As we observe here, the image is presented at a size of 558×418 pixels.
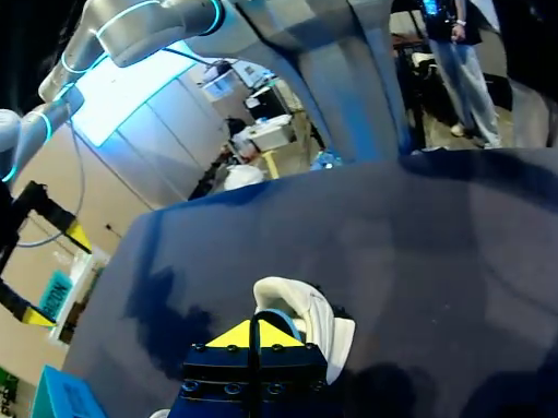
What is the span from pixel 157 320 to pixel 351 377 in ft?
1.25

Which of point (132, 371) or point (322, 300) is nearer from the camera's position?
point (322, 300)

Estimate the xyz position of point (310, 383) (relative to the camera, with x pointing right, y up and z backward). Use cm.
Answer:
(1.3, -6.0, -6.3)

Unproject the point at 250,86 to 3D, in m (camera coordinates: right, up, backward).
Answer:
(-0.283, 1.382, -2.325)

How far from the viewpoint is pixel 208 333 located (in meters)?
0.31

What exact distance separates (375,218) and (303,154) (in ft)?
6.21

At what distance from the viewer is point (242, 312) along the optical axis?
0.31 metres

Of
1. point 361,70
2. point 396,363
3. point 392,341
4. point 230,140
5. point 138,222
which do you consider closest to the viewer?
point 396,363

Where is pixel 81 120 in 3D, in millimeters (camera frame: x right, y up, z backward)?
(-1491, 755, -1205)

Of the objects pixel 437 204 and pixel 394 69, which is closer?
pixel 437 204

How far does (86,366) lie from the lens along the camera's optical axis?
1.201 ft

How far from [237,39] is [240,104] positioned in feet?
8.12

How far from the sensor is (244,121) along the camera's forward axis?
2.62 metres

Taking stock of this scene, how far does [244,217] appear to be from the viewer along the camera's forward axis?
18.81 inches

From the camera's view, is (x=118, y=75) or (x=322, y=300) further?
(x=118, y=75)

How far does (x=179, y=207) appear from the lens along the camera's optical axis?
2.249 feet

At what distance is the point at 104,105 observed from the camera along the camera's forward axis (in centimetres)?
126.6

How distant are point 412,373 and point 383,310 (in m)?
0.09

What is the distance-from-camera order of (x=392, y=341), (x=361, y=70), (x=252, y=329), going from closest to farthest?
1. (x=252, y=329)
2. (x=392, y=341)
3. (x=361, y=70)

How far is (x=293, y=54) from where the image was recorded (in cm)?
55.9

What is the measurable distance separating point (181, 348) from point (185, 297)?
4.21 inches

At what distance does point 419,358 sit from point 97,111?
2.08m

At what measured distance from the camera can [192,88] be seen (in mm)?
2555
